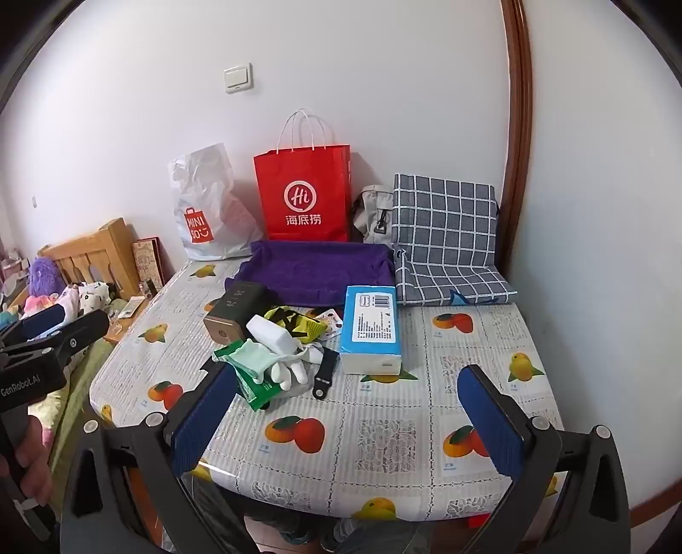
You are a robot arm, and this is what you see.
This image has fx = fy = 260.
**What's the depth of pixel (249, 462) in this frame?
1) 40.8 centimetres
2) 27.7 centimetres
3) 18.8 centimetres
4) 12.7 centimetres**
2)

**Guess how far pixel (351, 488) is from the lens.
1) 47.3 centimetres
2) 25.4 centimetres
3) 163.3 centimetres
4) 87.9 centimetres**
2)

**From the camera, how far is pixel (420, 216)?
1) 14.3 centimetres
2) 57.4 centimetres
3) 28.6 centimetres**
2)

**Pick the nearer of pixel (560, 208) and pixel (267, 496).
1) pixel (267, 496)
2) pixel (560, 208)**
1)

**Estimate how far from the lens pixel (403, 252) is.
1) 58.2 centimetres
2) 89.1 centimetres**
1)

